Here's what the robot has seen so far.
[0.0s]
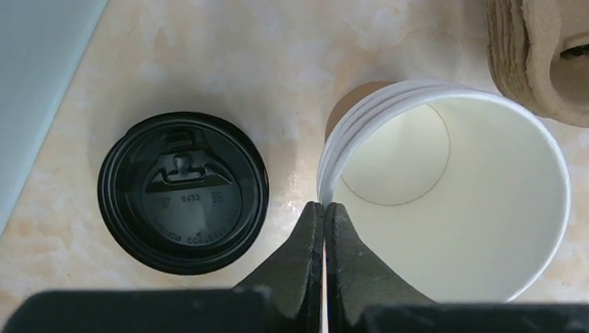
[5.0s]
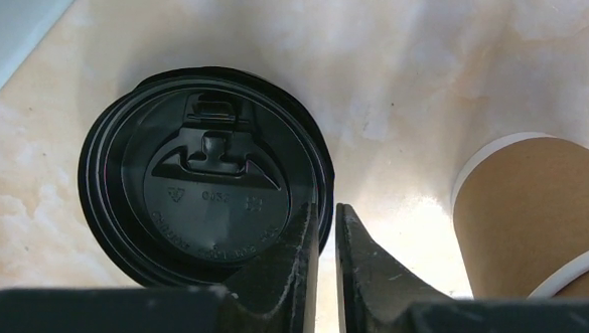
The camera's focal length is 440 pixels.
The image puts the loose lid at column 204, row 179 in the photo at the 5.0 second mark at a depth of 17.0cm.
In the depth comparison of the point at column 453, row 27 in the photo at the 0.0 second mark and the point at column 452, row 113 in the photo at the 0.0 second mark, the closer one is the point at column 452, row 113 in the photo at the 0.0 second mark.
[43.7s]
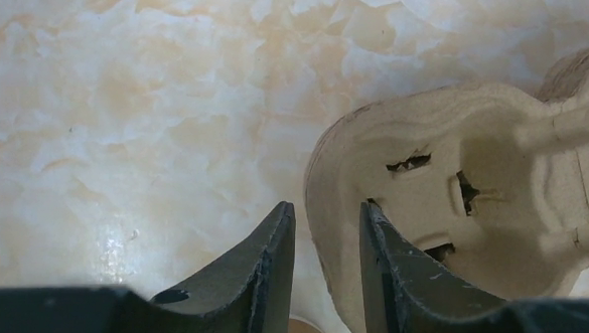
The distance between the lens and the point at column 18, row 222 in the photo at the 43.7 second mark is 24.3cm.
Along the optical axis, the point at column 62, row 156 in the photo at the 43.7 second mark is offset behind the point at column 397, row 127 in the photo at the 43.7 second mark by 7.8cm.
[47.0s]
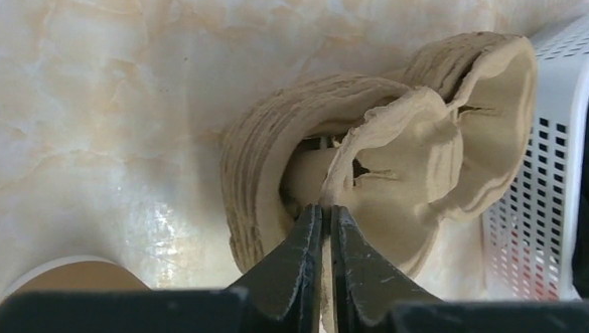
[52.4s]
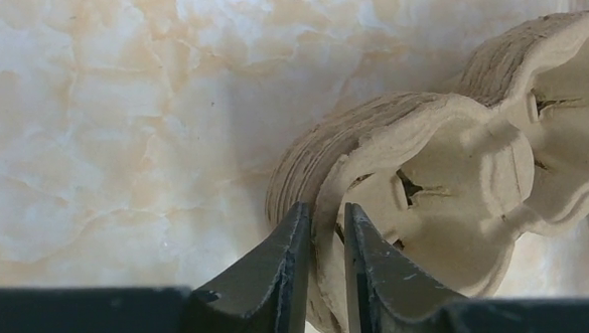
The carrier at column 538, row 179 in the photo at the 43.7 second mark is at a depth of 16.7cm.
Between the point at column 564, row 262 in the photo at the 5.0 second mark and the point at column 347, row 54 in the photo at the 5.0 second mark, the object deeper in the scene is the point at column 347, row 54 in the photo at the 5.0 second mark.
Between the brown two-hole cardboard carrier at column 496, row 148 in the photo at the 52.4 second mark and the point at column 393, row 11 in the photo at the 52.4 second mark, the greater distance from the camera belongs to the point at column 393, row 11 in the photo at the 52.4 second mark.
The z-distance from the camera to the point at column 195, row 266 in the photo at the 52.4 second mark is 21.8cm.
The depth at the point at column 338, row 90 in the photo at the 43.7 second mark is 23.8cm.
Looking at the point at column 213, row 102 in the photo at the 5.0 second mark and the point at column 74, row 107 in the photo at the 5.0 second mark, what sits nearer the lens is the point at column 213, row 102 in the photo at the 5.0 second mark.
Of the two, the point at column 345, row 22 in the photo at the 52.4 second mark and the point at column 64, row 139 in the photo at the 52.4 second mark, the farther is the point at column 345, row 22 in the photo at the 52.4 second mark.
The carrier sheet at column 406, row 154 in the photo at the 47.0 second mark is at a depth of 19.8cm.
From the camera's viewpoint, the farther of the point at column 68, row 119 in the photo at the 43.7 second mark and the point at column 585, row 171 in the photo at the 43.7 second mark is the point at column 68, row 119 in the photo at the 43.7 second mark.
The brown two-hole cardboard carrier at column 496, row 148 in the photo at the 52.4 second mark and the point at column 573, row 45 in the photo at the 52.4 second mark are 6.8cm apart.
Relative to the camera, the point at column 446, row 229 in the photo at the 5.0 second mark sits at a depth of 20.1cm.
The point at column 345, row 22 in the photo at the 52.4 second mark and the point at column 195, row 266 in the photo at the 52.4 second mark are 14.7cm apart.
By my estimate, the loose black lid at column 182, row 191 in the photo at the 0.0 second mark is 25.8cm from the camera.
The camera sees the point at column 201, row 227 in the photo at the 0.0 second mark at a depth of 26.5cm.
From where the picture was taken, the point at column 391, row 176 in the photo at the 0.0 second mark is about 22.7cm away.
